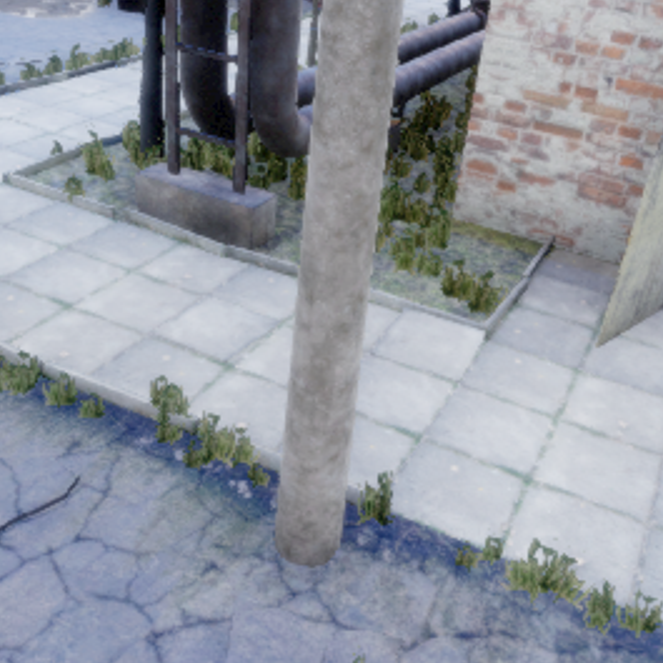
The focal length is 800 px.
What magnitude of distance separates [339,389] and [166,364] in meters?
3.23

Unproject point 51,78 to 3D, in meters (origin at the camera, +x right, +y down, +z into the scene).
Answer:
(-5.27, -4.76, 15.30)

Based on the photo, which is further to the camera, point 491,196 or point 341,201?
point 491,196

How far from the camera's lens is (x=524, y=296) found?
9647 millimetres

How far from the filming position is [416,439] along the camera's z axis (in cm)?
710

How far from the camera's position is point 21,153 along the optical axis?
39.7 ft

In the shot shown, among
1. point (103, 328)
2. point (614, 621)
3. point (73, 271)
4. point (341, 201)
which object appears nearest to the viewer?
point (341, 201)

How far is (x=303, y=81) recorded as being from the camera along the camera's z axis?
40.8 ft

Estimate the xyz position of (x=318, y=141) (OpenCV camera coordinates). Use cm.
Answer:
(-6, -100, 422)

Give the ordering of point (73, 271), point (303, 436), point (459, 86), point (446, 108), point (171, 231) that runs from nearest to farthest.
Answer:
point (303, 436) < point (73, 271) < point (171, 231) < point (446, 108) < point (459, 86)

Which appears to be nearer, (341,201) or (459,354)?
(341,201)

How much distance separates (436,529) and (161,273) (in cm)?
472

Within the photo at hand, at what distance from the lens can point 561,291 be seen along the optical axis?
32.3ft

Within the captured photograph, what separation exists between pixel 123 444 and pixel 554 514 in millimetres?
3585

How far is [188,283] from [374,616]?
16.0 feet

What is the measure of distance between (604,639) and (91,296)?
239 inches

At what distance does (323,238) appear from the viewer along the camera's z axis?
4436mm

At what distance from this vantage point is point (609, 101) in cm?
990

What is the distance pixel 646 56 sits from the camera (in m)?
9.49

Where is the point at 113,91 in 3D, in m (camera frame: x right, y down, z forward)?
(-4.10, -4.53, 15.31)

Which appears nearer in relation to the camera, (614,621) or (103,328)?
(614,621)

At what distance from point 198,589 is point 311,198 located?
2833 mm

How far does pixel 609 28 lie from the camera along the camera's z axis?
956cm
